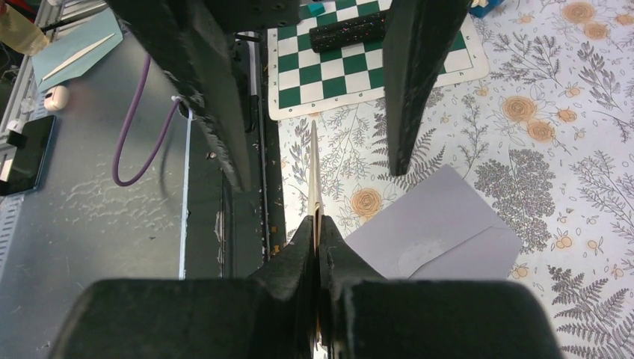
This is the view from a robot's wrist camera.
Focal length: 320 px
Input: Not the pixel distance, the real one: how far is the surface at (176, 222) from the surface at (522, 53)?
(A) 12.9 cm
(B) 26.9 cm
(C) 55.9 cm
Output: (C) 55.9 cm
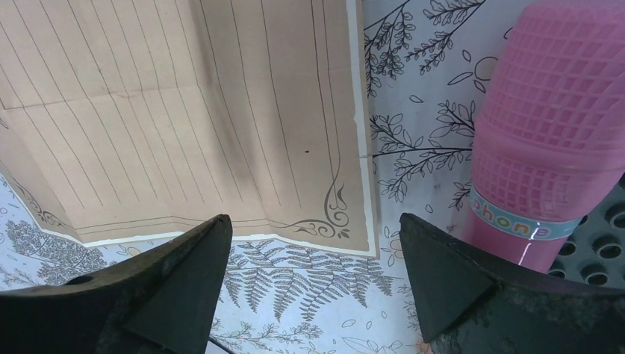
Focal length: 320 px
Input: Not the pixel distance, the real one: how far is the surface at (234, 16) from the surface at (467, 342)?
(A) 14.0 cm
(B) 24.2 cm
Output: (A) 14.0 cm
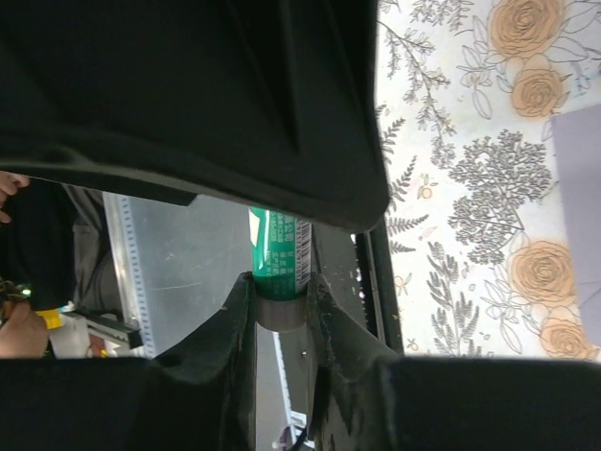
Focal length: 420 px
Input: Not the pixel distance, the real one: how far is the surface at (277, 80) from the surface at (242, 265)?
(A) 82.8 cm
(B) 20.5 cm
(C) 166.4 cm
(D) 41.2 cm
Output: (D) 41.2 cm
